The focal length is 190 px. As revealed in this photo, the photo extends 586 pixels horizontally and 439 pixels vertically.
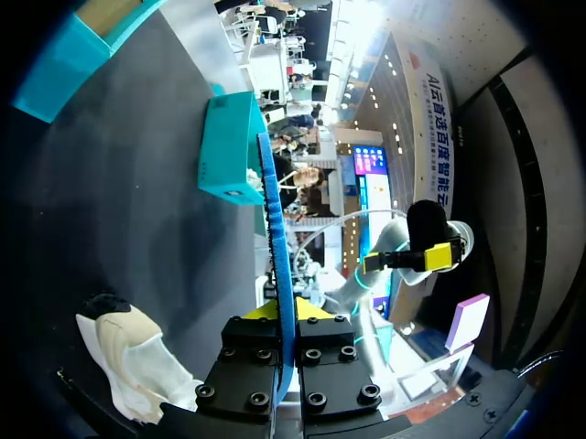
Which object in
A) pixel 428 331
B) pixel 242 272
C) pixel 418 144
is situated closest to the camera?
pixel 242 272

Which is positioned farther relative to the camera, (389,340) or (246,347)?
(389,340)

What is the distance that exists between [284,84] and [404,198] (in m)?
6.134

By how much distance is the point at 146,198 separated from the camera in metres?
0.273

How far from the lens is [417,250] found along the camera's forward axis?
9.98 inches

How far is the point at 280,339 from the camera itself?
0.078 meters

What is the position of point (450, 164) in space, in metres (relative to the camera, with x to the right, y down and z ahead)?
(4.926, -1.858, 4.301)

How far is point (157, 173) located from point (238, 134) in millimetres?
241

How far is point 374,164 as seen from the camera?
6.610m

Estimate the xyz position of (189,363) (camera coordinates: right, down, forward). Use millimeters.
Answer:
(-248, 339, 330)

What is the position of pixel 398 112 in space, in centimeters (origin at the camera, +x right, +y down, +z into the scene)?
(372.5, -385.3, 515.5)

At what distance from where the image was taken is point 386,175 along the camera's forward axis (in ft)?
21.589

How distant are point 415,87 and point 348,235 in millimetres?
5750

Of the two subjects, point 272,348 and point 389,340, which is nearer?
point 272,348

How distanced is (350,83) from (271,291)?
742.9 centimetres

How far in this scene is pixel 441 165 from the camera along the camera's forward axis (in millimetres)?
4333

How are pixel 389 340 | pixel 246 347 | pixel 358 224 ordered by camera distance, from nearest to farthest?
1. pixel 246 347
2. pixel 389 340
3. pixel 358 224

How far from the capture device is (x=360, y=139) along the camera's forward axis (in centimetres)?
644.5

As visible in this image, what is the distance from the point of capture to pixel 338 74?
5233mm

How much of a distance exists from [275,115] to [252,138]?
126.41 inches

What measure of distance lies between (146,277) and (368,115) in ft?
27.644

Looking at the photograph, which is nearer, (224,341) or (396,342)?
(224,341)

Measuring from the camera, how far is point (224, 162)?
457 mm
